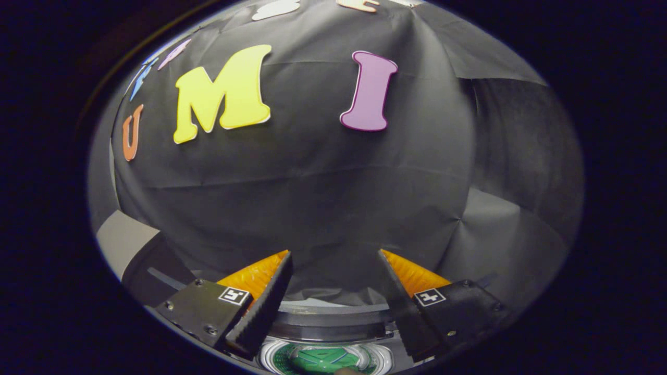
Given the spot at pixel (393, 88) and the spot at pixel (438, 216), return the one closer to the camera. the spot at pixel (393, 88)
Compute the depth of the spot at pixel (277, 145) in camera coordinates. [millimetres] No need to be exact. around 435mm
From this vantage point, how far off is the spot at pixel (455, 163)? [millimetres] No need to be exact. around 415mm
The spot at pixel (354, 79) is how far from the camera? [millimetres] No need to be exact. around 366mm
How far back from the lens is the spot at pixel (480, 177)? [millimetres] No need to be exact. around 382mm
